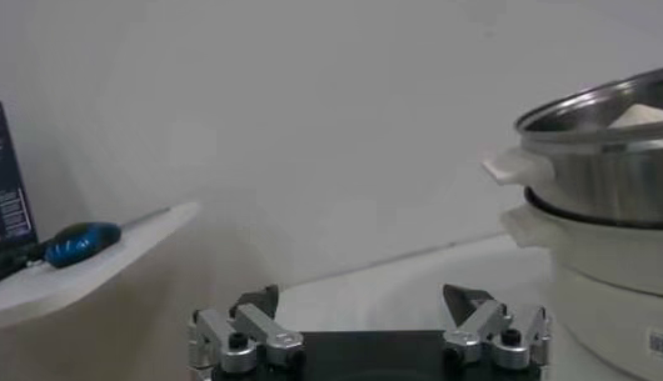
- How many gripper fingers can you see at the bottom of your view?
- Two fingers
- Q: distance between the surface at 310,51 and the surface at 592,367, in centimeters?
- 56cm.
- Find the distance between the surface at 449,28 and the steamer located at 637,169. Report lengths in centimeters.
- 44cm.
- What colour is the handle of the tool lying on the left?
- The handle of the tool on the left is blue and black.
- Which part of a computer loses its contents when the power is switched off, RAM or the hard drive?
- RAM
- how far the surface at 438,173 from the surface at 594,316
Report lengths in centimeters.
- 37cm.
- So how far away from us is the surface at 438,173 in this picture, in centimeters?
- 69cm.
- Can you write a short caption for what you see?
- A robot gripper faces a plain pale wall, with a stacked steamer pot on the right and a blue-handled tool on a white surface to the left.
